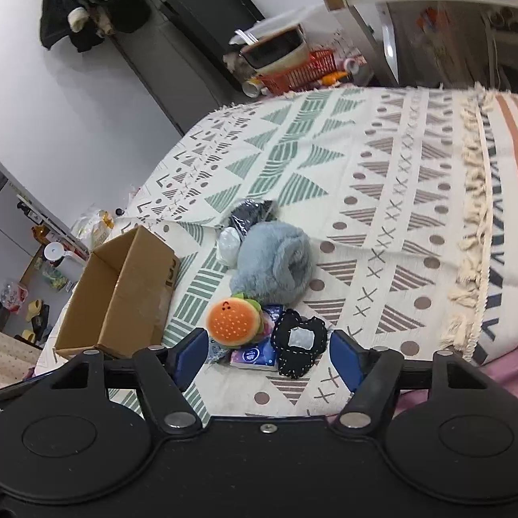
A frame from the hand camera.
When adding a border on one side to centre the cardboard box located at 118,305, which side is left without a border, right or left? right
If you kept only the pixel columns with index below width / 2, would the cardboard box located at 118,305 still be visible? yes
